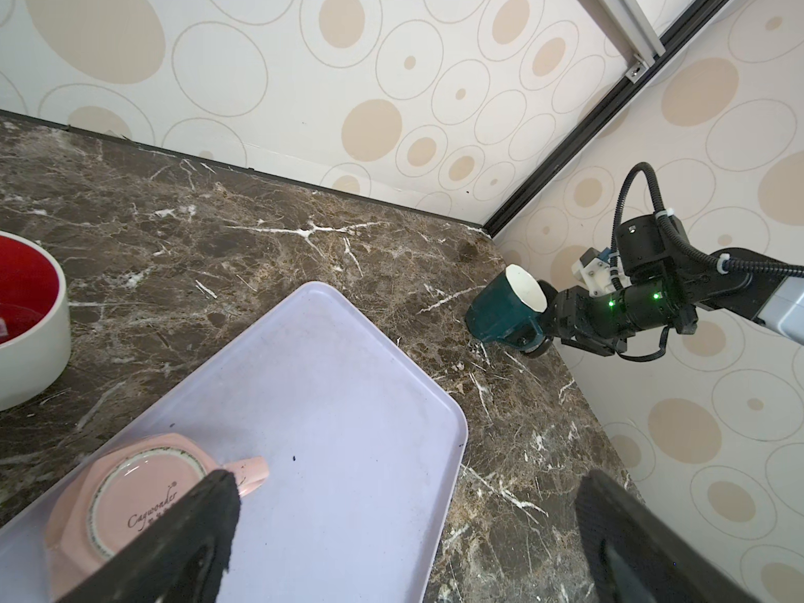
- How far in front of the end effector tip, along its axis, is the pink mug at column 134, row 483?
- 0.048 m.
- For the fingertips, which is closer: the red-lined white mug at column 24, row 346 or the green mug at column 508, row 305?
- The red-lined white mug.
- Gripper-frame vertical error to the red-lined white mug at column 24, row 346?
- 0.025 m down.
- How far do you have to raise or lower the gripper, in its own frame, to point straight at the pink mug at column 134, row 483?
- 0.059 m down.
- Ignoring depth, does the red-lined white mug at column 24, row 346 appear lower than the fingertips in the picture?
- No.
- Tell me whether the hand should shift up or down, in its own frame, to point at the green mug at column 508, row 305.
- Down.
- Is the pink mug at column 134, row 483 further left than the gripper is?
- Yes.
